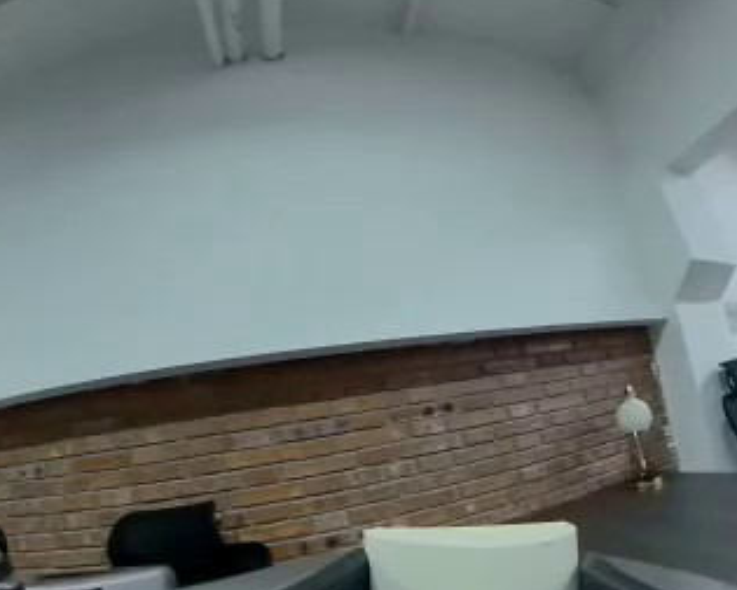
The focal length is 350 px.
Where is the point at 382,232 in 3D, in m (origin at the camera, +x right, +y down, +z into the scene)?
(0.043, -0.206, 1.222)

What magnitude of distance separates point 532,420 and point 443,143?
3.742ft

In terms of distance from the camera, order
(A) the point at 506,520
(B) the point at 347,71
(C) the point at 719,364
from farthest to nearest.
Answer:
(B) the point at 347,71 > (C) the point at 719,364 > (A) the point at 506,520

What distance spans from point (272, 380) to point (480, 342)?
719 mm

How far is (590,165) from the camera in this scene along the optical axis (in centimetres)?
151.0

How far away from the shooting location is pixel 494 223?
128.5cm

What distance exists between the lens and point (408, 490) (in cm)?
100.0

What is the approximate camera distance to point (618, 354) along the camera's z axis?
124.5cm

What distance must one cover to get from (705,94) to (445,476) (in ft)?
6.208

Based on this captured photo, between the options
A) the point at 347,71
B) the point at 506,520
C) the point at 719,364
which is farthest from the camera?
the point at 347,71

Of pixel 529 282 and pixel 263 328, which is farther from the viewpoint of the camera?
pixel 529 282

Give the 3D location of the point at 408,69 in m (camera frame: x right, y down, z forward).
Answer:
(0.132, -1.062, 1.626)

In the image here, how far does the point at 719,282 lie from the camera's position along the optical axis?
3.746 ft

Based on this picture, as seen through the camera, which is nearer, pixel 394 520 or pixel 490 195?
pixel 394 520

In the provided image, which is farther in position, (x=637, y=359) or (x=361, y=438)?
(x=637, y=359)

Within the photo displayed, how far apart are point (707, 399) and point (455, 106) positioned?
66.57 inches

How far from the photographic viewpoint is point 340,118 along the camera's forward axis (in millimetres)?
1439

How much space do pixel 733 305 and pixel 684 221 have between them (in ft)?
2.454

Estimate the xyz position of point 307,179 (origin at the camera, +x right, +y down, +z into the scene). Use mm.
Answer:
(-215, -401, 1295)

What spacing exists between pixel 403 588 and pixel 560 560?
40 millimetres

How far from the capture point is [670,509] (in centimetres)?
61.0

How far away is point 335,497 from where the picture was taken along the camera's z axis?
98.6 cm

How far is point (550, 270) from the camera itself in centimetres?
122.3
